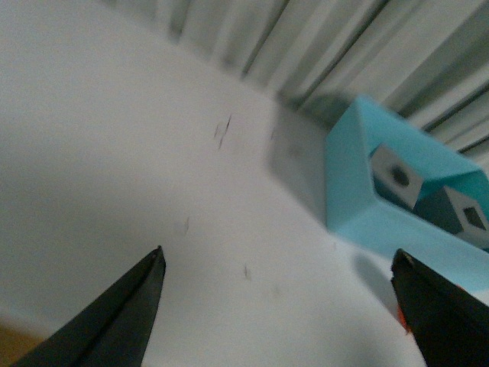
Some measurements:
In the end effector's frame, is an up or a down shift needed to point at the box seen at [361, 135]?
down
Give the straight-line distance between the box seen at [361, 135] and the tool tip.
15.5 inches
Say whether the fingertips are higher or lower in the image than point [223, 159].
lower
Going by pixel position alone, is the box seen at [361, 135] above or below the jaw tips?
above
